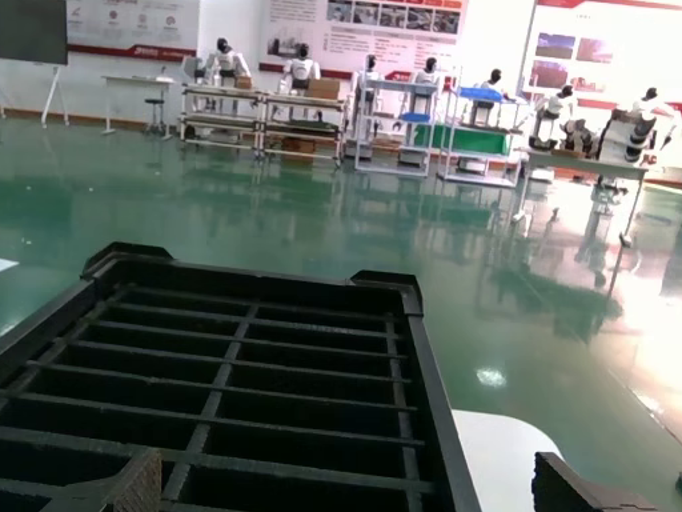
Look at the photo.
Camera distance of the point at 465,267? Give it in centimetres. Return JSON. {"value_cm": 335.9}
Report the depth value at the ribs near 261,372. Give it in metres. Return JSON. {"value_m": 0.420}
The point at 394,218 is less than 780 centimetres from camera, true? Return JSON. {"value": true}
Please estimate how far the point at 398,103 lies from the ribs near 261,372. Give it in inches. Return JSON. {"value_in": 228.7}
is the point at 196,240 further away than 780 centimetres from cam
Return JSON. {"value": false}
